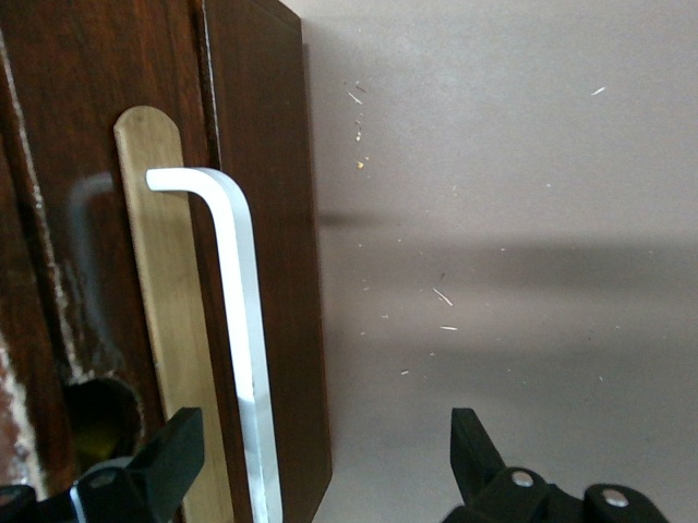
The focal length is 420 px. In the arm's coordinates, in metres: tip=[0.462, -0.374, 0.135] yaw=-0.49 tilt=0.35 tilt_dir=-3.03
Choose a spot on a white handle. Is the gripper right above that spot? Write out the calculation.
White handle: at (226, 202)
Spot straight below the gripper: (396, 298)
Offset right in the picture: about -0.025 m
Offset up in the picture: about 0.087 m
Picture right, in the arm's axes = (cos(yaw), sin(yaw)) = (cos(-0.49), sin(-0.49)) = (0.882, -0.471)
Picture up, in the arm's axes = (-sin(yaw), cos(yaw)) = (0.471, 0.882)
Move = offset right * picture right + offset up * picture up = -0.025 * (0.882, -0.471) + 0.087 * (0.471, 0.882) = (0.019, 0.089) m
Goal = tip + move = (0.462, -0.374) + (0.019, 0.089) = (0.481, -0.285) m
Distance to move = sqrt(0.019^2 + 0.089^2) = 0.091 m
Lined up (within 0.02 m)? 0.091 >= 0.02, so no
